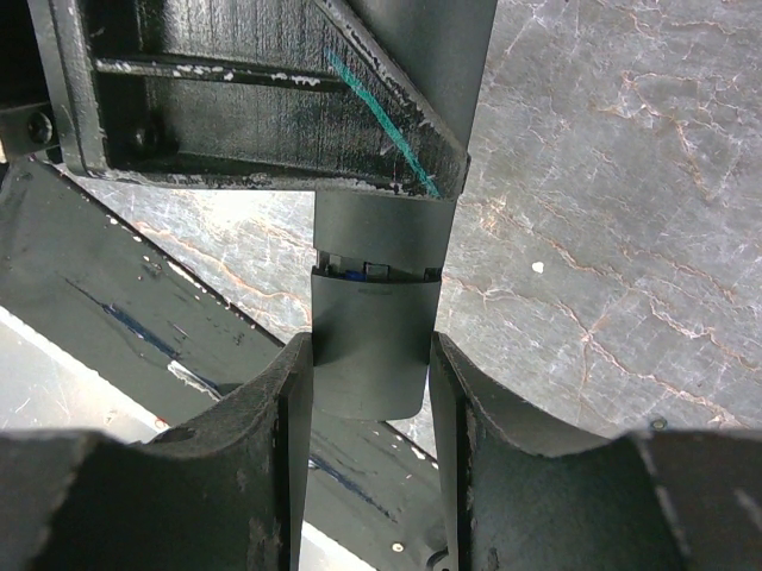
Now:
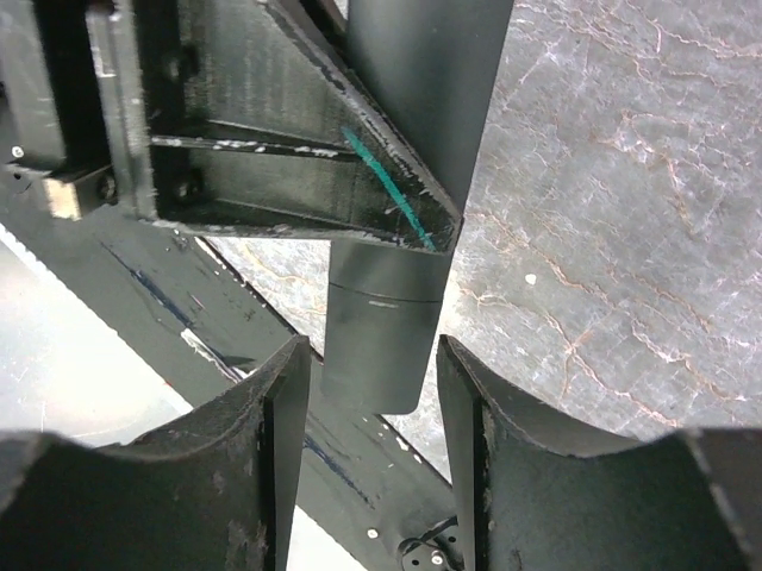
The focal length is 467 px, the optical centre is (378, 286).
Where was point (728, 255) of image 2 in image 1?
[748, 218]
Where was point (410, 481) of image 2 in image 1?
[430, 490]
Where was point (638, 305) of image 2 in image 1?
[656, 282]
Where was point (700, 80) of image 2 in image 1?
[707, 29]
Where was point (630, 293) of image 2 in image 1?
[646, 270]
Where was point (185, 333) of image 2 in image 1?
[171, 365]
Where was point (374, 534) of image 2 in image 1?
[399, 548]
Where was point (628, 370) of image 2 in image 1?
[650, 351]
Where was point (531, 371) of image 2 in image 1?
[547, 364]
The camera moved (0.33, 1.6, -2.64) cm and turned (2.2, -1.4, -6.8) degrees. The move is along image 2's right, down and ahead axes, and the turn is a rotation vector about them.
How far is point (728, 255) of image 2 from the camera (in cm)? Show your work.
Match in image 1: (748, 218)
Lens distortion: small
Corrected for the turn = (748, 218) rotated by (-2.2, 1.4, 6.8) degrees = (770, 281)
Shift in x = 770 - 728 = 42 px
Pixels from centre = 770 - 378 = 392 px
Depth = (focal length × move right - pixels from centre × move ahead) / shift = (467 × 0.33 - 392 × (-2.64)) / 42 = (154.11 - (-1034.88)) / 42 = 1188.99 / 42 = 28.3 cm
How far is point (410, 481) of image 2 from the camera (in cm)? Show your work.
Match in image 1: (430, 490)
Lens distortion: small
Corrected for the turn = (430, 490) rotated by (-2.2, 1.4, 6.8) degrees = (416, 518)
Shift in y = 518 - 481 = 37 px
Pixels from centre = 518 - 286 = 232 px
Depth = (focal length × move down - pixels from centre × move ahead) / shift = (467 × 1.6 - 232 × (-2.64)) / 37 = (747.2 - (-612.48)) / 37 = 1359.68 / 37 = 36.7 cm
